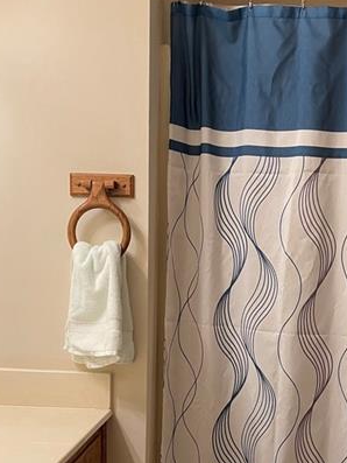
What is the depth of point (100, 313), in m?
1.926
